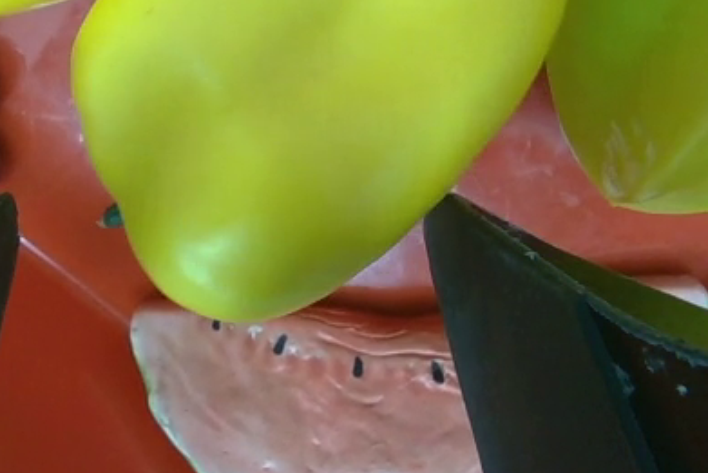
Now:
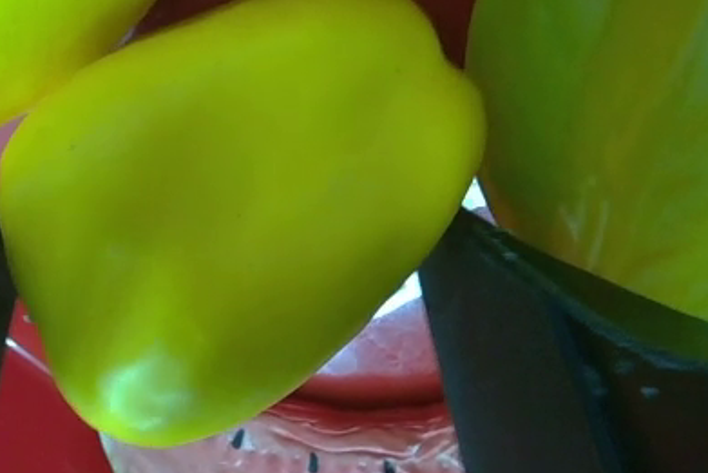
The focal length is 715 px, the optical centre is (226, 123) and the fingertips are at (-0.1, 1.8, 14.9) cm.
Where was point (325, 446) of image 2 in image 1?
[370, 350]
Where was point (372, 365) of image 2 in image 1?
[419, 271]
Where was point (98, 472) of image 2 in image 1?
[128, 386]
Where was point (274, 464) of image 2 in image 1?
[317, 369]
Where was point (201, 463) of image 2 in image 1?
[241, 369]
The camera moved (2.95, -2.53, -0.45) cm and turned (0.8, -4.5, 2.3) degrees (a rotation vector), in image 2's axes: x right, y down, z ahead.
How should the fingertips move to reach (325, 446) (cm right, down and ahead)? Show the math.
Match in image 1: (370, 350)
Lens distortion: small
Corrected for the turn = (370, 350) rotated by (-0.8, 4.5, -2.3) degrees = (440, 358)
Shift in x = 440 − 325 = 115 px
Pixels from centre = 440 − 226 = 214 px
Depth = (focal length × move right − pixels from centre × move ahead) ÷ shift = (715 × 2.95 − 214 × (-0.45)) ÷ 115 = (2109.25 − (-96.3)) ÷ 115 = 2205.55 ÷ 115 = 19.2 cm
Right of the camera = (x − centre x) × depth ÷ focal length = (325 − 226) × 19.2 ÷ 715 = 2.7 cm
Down from the camera = (y − centre y) × depth ÷ focal length = (446 − 123) × 19.2 ÷ 715 = 8.7 cm
From the fingertips = (right, down, depth) − fingertips = (2.7, 8.7, 19.2) − (-0.1, 1.8, 14.9) = (2.8, 6.9, 4.3) cm
Is that point where the fingertips would close? no
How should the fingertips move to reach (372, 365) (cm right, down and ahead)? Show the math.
Match in image 1: (419, 271)
Lens distortion: small
Corrected for the turn = (419, 271) rotated by (-0.8, 4.5, -2.3) degrees = (488, 276)
Shift in x = 488 − 372 = 116 px
Pixels from centre = 488 − 226 = 262 px
Depth = (focal length × move right − pixels from centre × move ahead) ÷ shift = (715 × 2.95 − 262 × (-0.45)) ÷ 116 = (2109.25 − (-117.9)) ÷ 116 = 2227.15 ÷ 116 = 19.2 cm
Right of the camera = (x − centre x) × depth ÷ focal length = (372 − 226) × 19.2 ÷ 715 = 3.9 cm
Down from the camera = (y − centre y) × depth ÷ focal length = (365 − 123) × 19.2 ÷ 715 = 6.5 cm
From the fingertips = (right, down, depth) − fingertips = (3.9, 6.5, 19.2) − (-0.1, 1.8, 14.9) = (4.0, 4.7, 4.3) cm
Is that point where the fingertips would close? no
